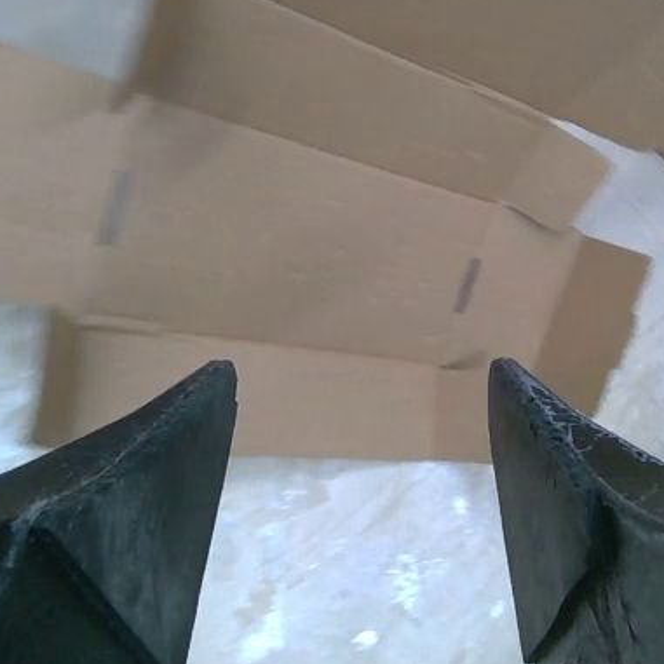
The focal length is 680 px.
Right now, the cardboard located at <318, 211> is 15.5 cm from the gripper tips.
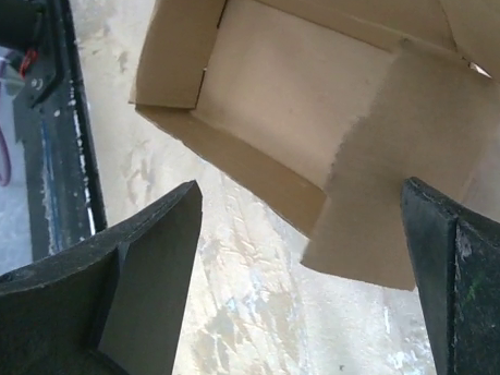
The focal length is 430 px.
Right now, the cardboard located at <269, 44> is 14.4 cm from the gripper tips.
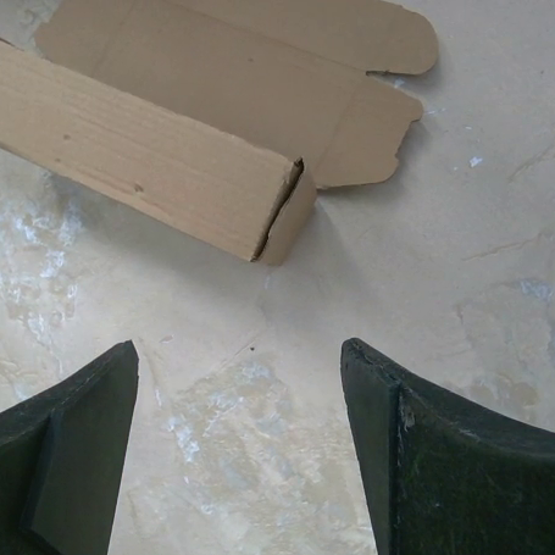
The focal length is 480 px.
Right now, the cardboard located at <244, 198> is 8.8 cm from the gripper tips.
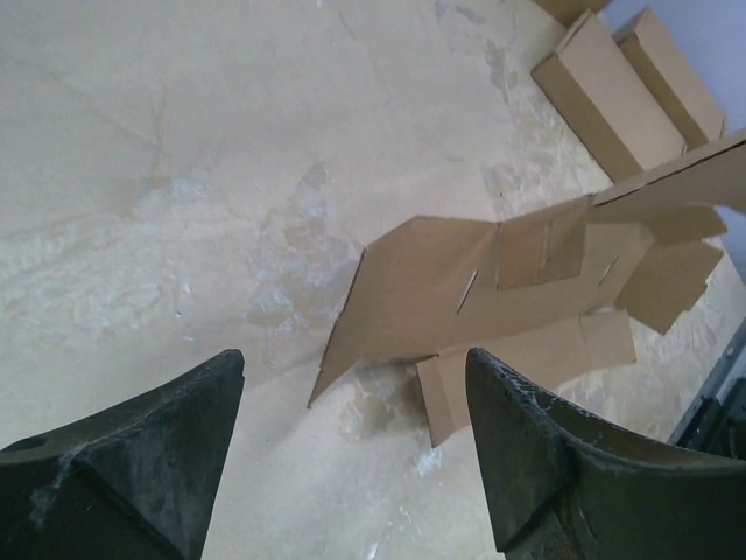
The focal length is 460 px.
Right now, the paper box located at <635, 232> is 29.4 cm from the gripper tips.
